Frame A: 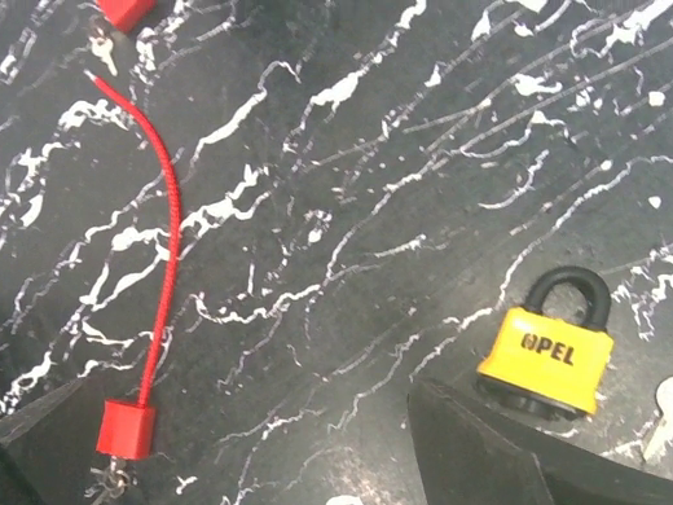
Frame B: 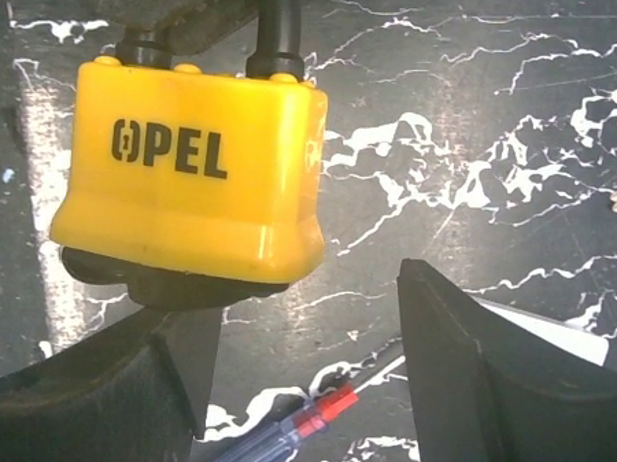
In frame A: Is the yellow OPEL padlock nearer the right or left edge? right
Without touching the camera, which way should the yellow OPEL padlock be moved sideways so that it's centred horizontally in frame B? right
